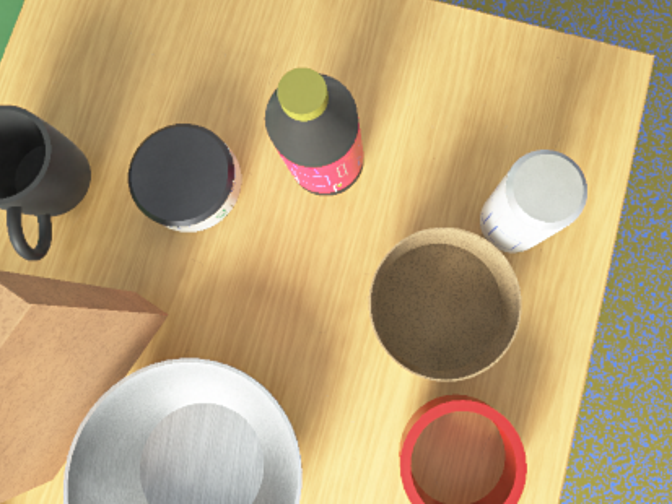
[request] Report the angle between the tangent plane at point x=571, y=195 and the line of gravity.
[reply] ~89°.
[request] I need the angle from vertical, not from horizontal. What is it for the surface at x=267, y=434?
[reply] ~48°.
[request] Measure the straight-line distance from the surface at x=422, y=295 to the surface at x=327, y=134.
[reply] ~17 cm.
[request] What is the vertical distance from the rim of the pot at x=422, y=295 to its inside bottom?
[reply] ~6 cm.
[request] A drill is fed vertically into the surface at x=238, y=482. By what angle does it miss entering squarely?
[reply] ~0°.
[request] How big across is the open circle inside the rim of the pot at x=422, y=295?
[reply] ~11 cm.
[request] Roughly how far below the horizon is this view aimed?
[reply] ~82°.
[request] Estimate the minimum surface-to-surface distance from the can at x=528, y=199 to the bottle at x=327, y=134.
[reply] ~11 cm.
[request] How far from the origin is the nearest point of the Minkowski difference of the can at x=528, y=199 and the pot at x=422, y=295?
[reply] ~1 cm.
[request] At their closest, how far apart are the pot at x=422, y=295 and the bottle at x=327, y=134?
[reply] ~7 cm.
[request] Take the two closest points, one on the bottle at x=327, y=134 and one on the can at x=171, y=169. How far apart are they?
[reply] ~4 cm.
